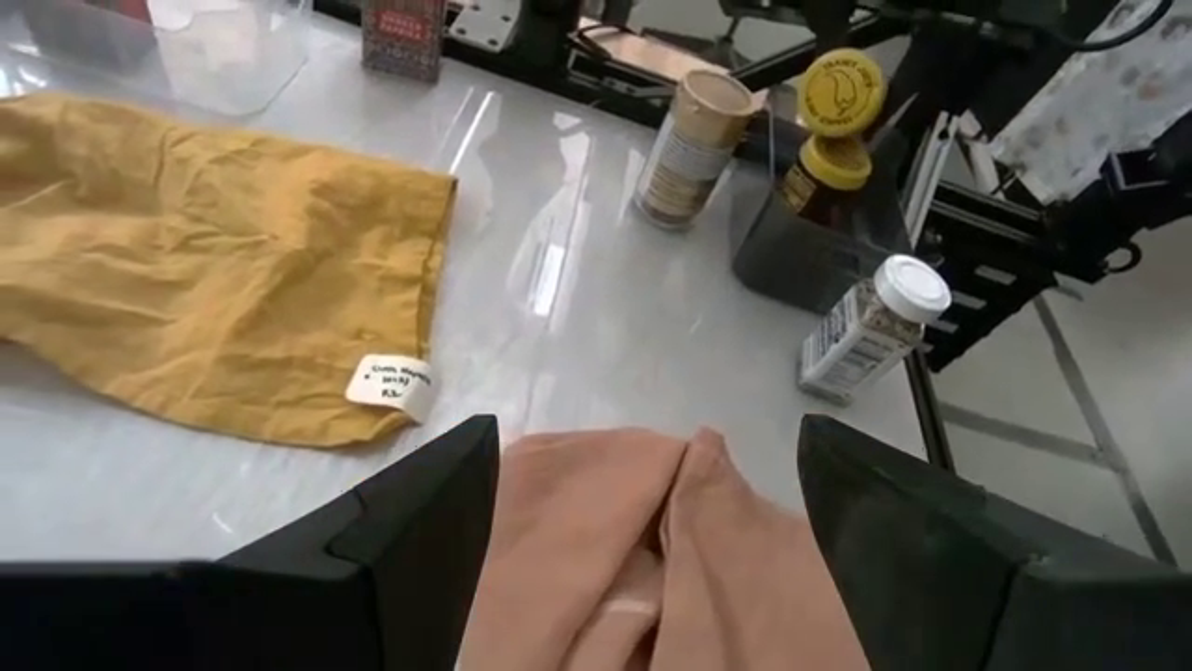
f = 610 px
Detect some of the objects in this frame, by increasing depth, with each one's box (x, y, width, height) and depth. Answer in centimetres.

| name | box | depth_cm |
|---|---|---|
| pink cloth | [462, 429, 406, 242] | 29.3 |
| mustard yellow cloth | [0, 95, 456, 352] | 34.2 |
| spice bottle with white cap | [797, 255, 155, 149] | 36.5 |
| black plastic bin | [19, 0, 137, 73] | 39.7 |
| clear plastic container | [0, 0, 313, 116] | 40.8 |
| jar with tan lid | [635, 71, 119, 156] | 41.9 |
| black plastic bin | [730, 160, 181, 153] | 44.6 |

